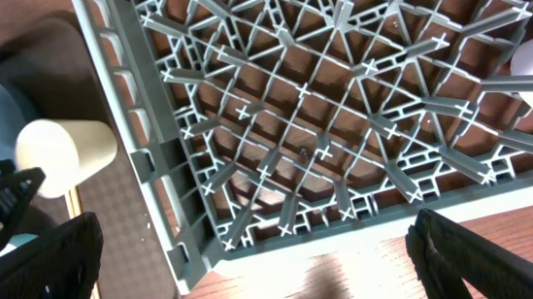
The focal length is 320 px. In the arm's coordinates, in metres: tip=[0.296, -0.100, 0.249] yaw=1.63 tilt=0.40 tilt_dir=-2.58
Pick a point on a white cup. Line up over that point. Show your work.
White cup: pixel (69, 148)
Going straight down, the gripper lands at: (298, 136)
Offset right in the picture ~ -0.219 m
Offset up in the picture ~ -0.007 m
Picture right, in the arm's axes = (cos(yaw), sin(yaw)) = (cos(1.63), sin(1.63)) = (-0.059, 0.998)
Picture up, in the arm's axes = (-sin(yaw), cos(yaw)) = (-0.998, -0.059)
Move = offset right * picture right + offset up * picture up = -0.219 * (-0.059, 0.998) + (-0.007) * (-0.998, -0.059) = (0.020, -0.218) m
Target = tip + move = (0.296, -0.100) + (0.020, -0.218) = (0.316, -0.318) m
Distance to move = sqrt(0.020**2 + (-0.218)**2) = 0.219 m
Lined up before moving (within 0.02 m)? 0.219 >= 0.02, so no
